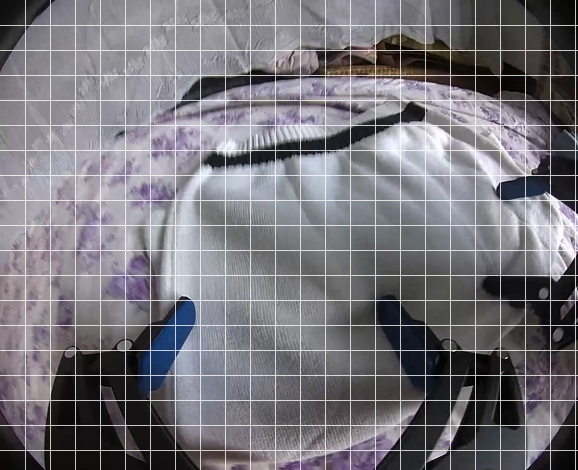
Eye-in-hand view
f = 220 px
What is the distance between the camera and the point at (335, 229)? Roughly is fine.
5 inches
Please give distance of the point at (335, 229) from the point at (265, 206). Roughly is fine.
2 inches
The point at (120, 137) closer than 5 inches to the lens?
no
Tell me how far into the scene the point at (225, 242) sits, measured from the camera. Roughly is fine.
5 inches
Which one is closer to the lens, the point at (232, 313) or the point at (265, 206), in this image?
the point at (232, 313)
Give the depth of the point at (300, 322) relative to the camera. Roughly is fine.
4 inches
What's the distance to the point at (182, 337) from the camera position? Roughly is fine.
4 inches
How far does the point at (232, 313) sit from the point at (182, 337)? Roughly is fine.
1 inch
